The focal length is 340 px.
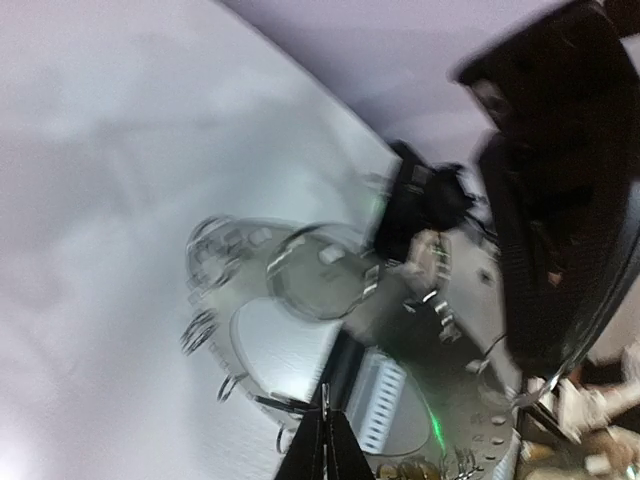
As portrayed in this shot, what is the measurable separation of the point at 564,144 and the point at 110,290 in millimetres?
339

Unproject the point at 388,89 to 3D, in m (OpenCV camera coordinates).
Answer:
(0.143, -0.285, 0.592)

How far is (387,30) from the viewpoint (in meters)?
0.507

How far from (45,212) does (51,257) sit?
0.047 metres

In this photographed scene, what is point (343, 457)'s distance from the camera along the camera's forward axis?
2.56 inches

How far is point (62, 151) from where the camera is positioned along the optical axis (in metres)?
0.289

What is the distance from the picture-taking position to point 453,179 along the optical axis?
17.08 inches

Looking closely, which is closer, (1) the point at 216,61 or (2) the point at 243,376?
(2) the point at 243,376

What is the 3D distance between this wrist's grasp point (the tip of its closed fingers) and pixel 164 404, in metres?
0.244

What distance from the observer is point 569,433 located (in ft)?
2.126

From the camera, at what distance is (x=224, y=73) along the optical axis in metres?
0.458

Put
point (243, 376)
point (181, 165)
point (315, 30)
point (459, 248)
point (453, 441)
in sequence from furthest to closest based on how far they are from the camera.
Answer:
point (459, 248) > point (315, 30) > point (181, 165) > point (243, 376) > point (453, 441)

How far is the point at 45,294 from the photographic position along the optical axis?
241 millimetres

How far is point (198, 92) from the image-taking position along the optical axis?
1.378ft

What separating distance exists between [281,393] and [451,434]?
0.218m

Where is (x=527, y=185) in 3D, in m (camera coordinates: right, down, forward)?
(0.070, -0.018, 0.095)

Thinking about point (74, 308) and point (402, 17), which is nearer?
point (74, 308)

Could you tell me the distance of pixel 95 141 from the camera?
1.031 ft

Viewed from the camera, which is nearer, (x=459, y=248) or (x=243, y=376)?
(x=243, y=376)

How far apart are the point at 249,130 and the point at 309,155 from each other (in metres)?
0.098

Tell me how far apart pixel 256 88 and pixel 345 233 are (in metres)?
0.258

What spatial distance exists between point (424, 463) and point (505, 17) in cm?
60.4

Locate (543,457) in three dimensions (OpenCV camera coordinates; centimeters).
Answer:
(62.6, 58.5, 65.3)

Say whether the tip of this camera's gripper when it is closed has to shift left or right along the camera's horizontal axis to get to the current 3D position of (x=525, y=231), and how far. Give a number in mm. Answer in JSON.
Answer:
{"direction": "right", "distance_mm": 60}

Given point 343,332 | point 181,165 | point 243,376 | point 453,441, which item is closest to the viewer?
point 453,441

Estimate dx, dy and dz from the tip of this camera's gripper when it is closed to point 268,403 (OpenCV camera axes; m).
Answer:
(-0.048, 0.113, 0.233)

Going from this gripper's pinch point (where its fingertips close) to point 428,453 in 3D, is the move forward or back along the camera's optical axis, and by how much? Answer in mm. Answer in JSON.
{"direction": "forward", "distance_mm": 71}
